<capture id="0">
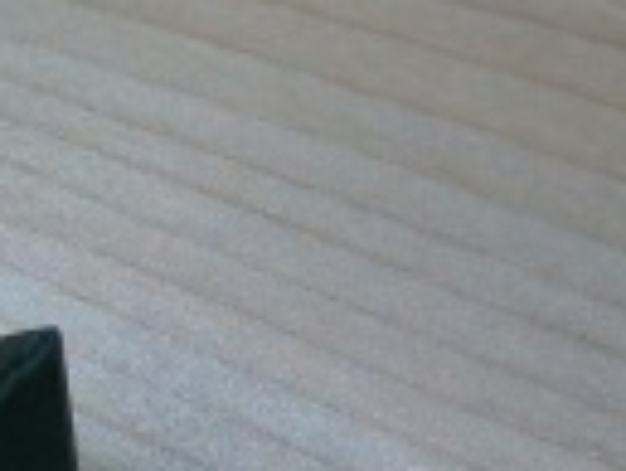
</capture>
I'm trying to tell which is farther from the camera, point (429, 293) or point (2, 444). Point (429, 293)
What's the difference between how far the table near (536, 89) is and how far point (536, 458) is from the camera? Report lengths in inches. 0.9 inches
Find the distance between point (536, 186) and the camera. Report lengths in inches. 4.5 inches
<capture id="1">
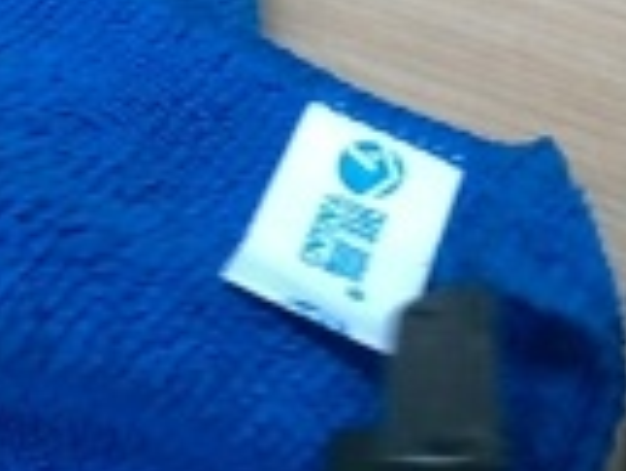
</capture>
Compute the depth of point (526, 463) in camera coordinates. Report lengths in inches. 3.6 inches
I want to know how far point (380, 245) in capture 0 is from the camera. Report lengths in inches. 4.5 inches
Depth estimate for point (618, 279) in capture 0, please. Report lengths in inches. 4.3 inches
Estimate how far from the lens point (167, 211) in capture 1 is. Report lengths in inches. 4.4 inches
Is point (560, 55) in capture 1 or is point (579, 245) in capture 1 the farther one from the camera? Point (560, 55) in capture 1
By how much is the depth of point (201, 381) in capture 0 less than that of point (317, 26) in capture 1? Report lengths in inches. 2.0 inches
